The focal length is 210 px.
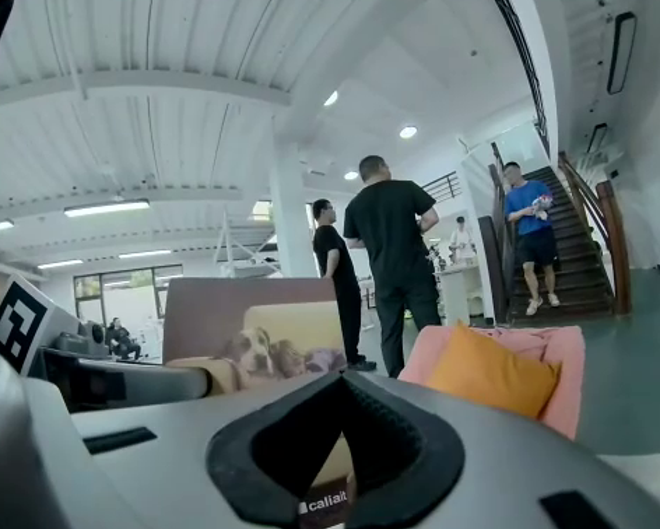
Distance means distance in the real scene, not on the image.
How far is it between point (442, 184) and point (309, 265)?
6024 mm

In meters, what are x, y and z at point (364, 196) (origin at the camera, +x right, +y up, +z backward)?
(0.212, 0.427, -1.278)

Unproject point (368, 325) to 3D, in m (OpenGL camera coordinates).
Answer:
(0.671, -1.074, -3.580)

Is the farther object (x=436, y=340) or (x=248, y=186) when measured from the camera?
(x=248, y=186)

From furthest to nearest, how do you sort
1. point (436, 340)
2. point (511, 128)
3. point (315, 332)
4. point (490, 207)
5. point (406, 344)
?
point (511, 128), point (490, 207), point (406, 344), point (436, 340), point (315, 332)

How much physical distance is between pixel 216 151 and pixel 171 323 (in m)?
2.726

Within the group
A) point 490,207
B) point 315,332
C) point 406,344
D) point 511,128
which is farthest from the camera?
point 511,128

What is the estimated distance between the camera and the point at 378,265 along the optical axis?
49.97 inches

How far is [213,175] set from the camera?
2.622 meters

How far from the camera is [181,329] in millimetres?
157

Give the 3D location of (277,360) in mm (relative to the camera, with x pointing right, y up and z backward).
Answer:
(-46, -82, -171)

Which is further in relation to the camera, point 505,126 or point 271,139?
point 505,126

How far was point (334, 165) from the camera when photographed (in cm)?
679.4

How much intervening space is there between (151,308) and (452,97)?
996.2 centimetres

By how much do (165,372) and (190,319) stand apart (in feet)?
0.163

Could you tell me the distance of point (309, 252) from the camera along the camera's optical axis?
6.090 feet

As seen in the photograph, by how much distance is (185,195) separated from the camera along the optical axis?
2704mm

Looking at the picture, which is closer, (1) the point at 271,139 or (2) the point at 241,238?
(1) the point at 271,139

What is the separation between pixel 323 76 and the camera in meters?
1.238

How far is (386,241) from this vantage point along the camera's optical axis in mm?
1215

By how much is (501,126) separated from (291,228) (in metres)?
6.882

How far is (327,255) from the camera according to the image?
1782 millimetres

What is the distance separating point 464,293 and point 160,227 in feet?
17.970
